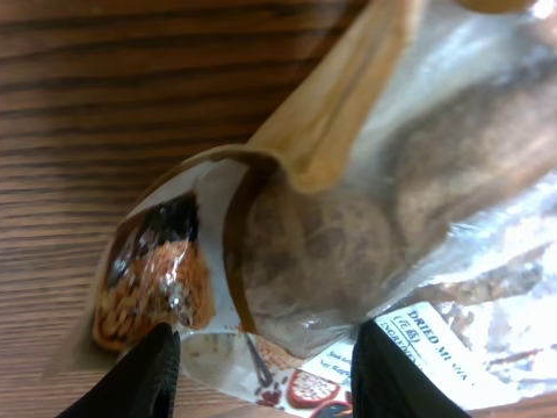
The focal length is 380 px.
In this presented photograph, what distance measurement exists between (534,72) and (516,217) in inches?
1.17

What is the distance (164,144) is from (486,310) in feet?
0.29

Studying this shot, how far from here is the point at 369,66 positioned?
0.07 metres

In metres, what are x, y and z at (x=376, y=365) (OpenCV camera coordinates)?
(0.018, 0.029, 0.070)

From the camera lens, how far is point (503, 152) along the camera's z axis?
78 mm

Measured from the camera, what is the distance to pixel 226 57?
0.268 ft

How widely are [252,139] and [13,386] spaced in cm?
14.5

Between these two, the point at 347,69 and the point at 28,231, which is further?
the point at 28,231

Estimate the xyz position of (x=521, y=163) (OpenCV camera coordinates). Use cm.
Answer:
(4.9, -0.9, 7.9)

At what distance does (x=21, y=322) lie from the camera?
0.408ft

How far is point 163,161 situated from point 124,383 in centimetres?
5.3

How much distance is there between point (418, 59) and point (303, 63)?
0.080 ft

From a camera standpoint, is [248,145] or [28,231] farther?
[28,231]

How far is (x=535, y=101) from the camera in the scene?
7.5cm

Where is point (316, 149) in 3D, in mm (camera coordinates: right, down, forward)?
(7, -12, 76)

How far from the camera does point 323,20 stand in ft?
0.26

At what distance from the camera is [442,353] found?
9.4 cm

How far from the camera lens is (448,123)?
7.5cm

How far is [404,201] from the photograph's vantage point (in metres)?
0.08

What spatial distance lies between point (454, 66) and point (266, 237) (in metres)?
0.05
